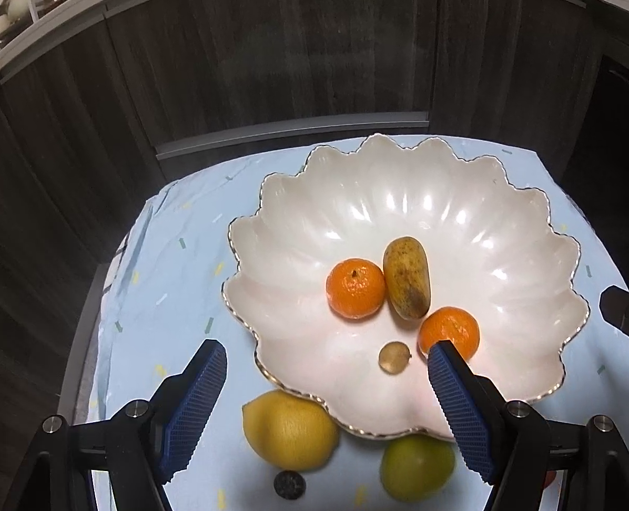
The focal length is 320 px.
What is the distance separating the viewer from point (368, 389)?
0.21 metres

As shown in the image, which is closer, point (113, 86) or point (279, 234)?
point (279, 234)

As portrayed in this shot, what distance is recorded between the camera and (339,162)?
31.2 centimetres

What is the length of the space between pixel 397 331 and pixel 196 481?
0.20 meters

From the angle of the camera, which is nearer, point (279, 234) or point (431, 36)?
point (279, 234)

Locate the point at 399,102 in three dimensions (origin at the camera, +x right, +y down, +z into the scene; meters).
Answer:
(0.165, -0.302, 0.569)

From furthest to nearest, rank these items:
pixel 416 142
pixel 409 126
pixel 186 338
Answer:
pixel 409 126 → pixel 416 142 → pixel 186 338

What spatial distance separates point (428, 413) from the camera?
7.41 inches

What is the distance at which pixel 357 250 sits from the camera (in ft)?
1.00

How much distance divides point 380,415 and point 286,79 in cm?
55.1

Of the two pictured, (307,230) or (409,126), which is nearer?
(307,230)

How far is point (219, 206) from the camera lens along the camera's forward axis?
366mm

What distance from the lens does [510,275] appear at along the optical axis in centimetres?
25.5

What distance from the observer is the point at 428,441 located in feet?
0.52

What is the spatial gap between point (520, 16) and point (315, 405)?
2.312ft

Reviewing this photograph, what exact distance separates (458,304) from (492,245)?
0.07 metres

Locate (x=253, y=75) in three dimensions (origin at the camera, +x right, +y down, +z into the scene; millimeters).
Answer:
(-113, -326, 514)

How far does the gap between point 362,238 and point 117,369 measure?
265 millimetres

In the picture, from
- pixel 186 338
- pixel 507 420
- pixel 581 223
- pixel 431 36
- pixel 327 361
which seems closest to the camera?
pixel 507 420

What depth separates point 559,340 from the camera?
17.2cm

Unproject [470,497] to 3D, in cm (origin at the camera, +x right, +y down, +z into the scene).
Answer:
(10.6, 16.8, 15.7)

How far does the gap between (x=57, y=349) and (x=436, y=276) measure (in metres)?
0.91

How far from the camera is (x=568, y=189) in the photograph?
63.3 centimetres
